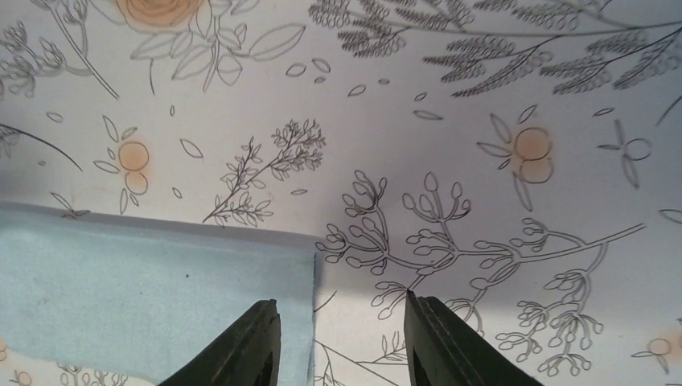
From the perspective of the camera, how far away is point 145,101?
12.4cm

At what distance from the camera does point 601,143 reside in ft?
0.336

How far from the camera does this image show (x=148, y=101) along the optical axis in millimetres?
124

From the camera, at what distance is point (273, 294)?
128mm

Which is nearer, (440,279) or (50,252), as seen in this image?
(440,279)

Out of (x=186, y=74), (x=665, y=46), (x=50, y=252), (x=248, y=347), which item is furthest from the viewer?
(x=50, y=252)

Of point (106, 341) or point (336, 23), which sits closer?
point (336, 23)

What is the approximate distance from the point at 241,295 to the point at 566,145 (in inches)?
4.78

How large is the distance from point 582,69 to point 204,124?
0.398 feet

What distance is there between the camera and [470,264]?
115 mm

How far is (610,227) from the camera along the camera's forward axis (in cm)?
10.6

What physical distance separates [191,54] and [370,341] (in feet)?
0.392

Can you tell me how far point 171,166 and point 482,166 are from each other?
10.9 centimetres

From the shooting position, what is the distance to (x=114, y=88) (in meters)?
0.125

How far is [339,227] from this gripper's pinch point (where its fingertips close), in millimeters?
34

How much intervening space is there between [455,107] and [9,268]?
7.49 inches

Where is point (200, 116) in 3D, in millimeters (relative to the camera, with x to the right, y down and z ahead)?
(-50, -28, 121)

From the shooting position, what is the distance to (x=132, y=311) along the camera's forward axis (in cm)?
13.9

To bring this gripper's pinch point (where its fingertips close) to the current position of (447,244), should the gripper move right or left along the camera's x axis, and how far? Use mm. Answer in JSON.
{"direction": "right", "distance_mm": 33}

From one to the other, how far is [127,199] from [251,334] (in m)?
0.091

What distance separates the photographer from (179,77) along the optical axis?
0.394ft

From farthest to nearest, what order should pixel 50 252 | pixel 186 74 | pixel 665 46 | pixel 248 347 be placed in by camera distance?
pixel 50 252 → pixel 186 74 → pixel 665 46 → pixel 248 347

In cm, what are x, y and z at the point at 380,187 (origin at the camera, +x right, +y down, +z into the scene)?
(1.3, -0.3, 11.5)

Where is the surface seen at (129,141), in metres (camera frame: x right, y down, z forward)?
(-0.079, -0.020, 0.128)

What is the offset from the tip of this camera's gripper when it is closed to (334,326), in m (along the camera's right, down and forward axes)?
(-0.005, 0.014, 0.031)

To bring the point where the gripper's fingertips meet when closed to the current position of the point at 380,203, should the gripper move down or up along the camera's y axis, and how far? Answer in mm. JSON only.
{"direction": "up", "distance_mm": 31}
